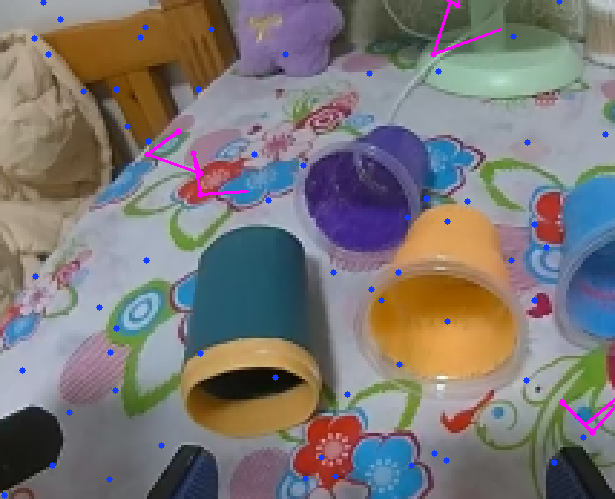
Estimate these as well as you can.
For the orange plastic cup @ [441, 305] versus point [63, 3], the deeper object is point [63, 3].
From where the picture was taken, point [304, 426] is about 9.9 inches away.
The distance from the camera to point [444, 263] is 8.3 inches.
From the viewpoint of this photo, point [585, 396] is 8.6 inches away.
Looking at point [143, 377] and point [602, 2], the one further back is point [602, 2].
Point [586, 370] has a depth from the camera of 9.0 inches.
